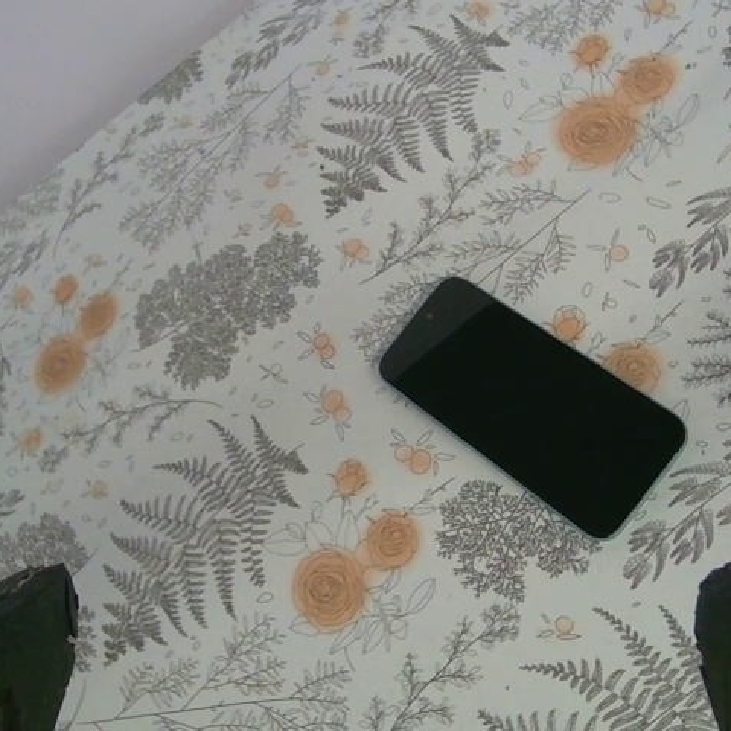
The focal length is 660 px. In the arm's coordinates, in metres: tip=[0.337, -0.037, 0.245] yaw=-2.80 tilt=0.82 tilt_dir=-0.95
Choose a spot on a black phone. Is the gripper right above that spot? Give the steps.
Black phone: at (568, 430)
Where the gripper would land: (529, 598)
Gap right in the image ≈ 0.025 m
Gap up in the image ≈ 0.077 m
Image right, in the arm's axes = (cos(yaw), sin(yaw)) = (cos(-2.80), sin(-2.80)) = (-0.942, -0.335)
Image up, in the arm's axes = (-sin(yaw), cos(yaw)) = (0.335, -0.942)
Move = gap right * image right + gap up * image up = 0.025 * (-0.942, -0.335) + 0.077 * (0.335, -0.942) = (0.002, -0.081) m
Target = tip + move = (0.337, -0.037) + (0.002, -0.081) = (0.339, -0.118) m
Distance to move = sqrt(0.002^2 + (-0.081)^2) = 0.081 m
Lined up (within 0.02 m)? 0.081 >= 0.02, so no
